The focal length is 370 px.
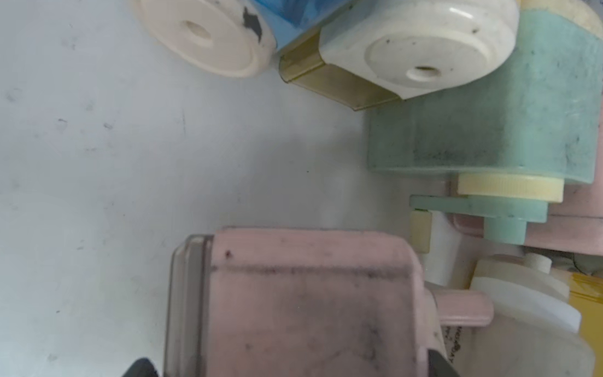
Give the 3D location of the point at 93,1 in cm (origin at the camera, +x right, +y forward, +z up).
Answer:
(-8.0, 12.6, 6.7)

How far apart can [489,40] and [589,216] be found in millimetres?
109

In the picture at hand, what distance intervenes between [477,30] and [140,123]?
11.8 cm

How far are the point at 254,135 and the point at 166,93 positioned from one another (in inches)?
1.74

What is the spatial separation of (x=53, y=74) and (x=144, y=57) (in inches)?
1.35

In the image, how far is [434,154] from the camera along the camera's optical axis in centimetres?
16.6

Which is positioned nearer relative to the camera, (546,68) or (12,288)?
(12,288)

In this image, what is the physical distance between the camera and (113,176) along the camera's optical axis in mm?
132

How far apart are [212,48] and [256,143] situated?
51mm

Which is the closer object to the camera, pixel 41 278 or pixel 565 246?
pixel 41 278

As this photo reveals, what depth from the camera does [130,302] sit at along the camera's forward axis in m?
0.138

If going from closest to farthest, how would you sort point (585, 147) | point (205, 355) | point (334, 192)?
point (205, 355) → point (585, 147) → point (334, 192)

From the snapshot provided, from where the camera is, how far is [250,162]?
16.8 centimetres

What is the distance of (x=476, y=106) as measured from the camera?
0.499 feet

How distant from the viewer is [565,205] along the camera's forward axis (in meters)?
0.185

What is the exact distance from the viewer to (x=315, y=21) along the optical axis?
0.113 m

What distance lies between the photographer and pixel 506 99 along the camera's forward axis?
144 mm

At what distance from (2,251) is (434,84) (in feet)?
0.536

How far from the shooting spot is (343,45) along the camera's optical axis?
0.131 m

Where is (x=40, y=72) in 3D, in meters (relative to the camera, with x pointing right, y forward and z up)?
(-0.094, 0.116, 0.039)

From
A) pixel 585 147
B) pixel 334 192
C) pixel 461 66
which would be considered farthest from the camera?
pixel 334 192

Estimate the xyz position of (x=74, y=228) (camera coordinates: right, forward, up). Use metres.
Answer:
(-0.084, 0.125, -0.014)

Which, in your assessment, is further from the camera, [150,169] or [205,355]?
[150,169]
